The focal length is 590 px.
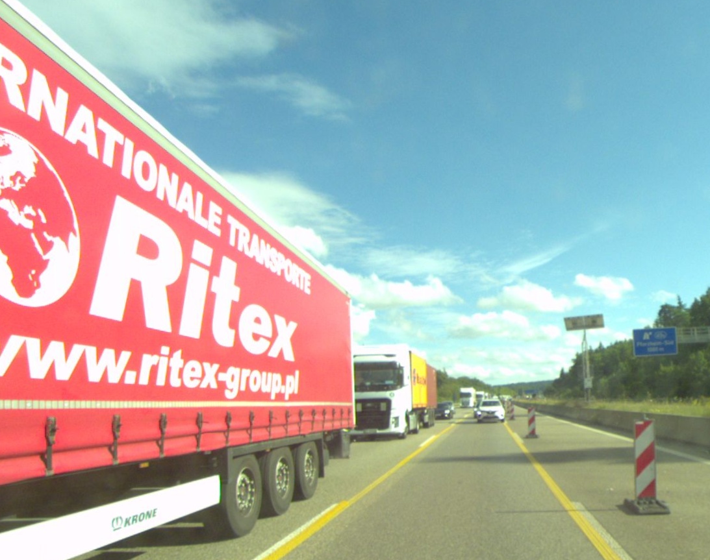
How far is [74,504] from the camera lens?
526 centimetres

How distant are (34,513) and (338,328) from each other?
7.35 metres

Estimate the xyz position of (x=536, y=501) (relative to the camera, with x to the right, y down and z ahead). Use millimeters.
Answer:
(2799, 3405, 8500)

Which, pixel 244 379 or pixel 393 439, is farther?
pixel 393 439

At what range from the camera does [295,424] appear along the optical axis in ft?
29.1

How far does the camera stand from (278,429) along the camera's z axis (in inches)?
320

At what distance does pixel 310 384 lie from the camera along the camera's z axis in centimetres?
968

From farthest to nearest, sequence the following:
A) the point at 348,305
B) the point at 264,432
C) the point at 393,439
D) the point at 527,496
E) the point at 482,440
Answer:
1. the point at 393,439
2. the point at 482,440
3. the point at 348,305
4. the point at 527,496
5. the point at 264,432

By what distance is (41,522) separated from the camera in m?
4.81

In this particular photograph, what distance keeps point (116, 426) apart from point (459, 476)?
28.0ft

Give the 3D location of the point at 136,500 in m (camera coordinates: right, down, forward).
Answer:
(-2.08, 2.15, 6.03)

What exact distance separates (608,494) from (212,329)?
6607mm

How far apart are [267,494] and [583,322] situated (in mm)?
36631

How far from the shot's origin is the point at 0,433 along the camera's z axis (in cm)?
382

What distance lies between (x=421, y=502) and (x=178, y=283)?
538cm

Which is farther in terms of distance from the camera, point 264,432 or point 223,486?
point 264,432

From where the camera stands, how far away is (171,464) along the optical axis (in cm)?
551

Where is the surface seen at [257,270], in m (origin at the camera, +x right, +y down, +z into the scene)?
(-1.13, -0.07, 7.93)

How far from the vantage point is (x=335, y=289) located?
11.9 m

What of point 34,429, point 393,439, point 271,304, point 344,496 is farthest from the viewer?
point 393,439

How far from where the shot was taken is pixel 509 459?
47.4ft

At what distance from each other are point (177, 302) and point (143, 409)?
1110mm

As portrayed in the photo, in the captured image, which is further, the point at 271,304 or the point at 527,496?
the point at 527,496
